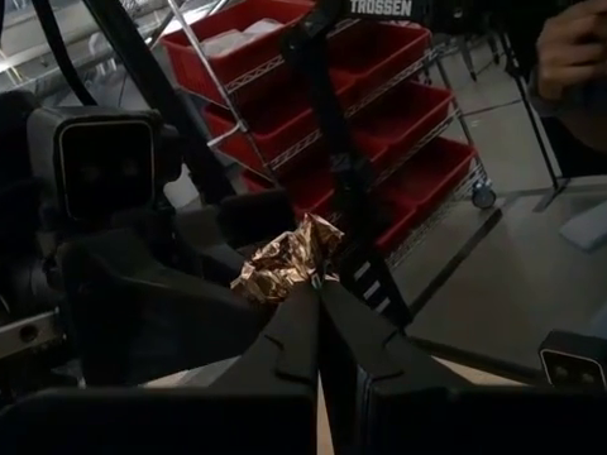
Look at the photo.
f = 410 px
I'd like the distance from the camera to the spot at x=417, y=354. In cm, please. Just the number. 7
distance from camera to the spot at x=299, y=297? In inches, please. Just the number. 4
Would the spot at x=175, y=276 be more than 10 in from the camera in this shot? no
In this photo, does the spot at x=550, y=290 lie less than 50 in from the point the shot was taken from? no
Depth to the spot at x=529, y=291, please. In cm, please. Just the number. 177
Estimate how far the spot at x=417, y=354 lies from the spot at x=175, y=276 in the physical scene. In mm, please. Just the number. 90
